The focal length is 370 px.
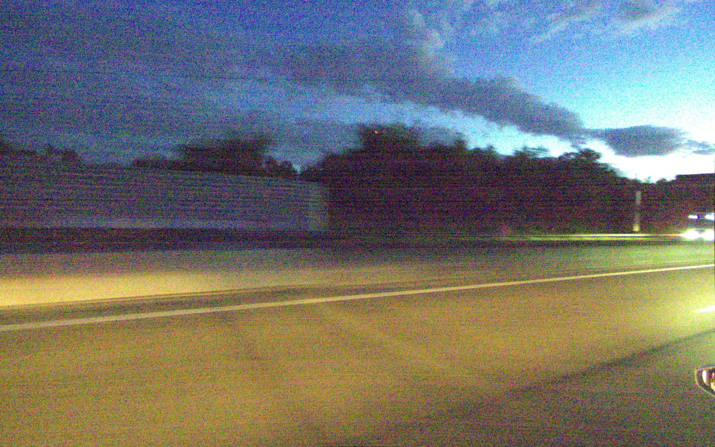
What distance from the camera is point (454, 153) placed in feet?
131

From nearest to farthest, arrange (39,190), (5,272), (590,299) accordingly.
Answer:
1. (5,272)
2. (590,299)
3. (39,190)

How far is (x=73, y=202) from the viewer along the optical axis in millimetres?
21515

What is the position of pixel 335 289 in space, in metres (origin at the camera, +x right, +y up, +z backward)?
(-0.56, -1.36, -8.27)

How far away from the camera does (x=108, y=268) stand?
253 inches

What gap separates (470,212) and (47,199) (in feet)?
133

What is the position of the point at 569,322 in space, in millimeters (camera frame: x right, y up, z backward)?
(3360, -1483, -5871)

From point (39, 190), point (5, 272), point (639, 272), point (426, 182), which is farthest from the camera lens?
point (426, 182)

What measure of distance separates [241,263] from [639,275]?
1266cm

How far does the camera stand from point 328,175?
123 ft

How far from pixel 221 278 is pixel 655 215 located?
267ft

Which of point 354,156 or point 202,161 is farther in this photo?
point 354,156

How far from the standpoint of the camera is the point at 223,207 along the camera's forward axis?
25.7 m

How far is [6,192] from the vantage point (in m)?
20.0

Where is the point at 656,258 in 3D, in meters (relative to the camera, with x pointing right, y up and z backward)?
(13.74, -1.43, -16.98)

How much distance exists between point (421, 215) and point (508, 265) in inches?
1131

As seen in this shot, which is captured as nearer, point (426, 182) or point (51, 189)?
point (51, 189)

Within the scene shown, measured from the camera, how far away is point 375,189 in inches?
1440

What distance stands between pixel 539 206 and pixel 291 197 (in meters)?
39.0

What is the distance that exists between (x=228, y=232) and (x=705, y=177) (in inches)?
2587

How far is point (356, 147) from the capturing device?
4035 centimetres

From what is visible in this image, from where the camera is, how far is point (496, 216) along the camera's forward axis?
47210 millimetres

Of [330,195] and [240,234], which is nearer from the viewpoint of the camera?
[240,234]
